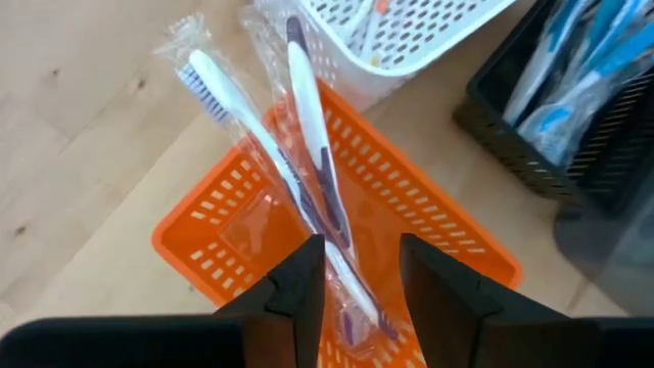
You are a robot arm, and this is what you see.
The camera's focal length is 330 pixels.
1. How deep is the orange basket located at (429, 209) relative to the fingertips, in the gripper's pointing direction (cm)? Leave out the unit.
7.1
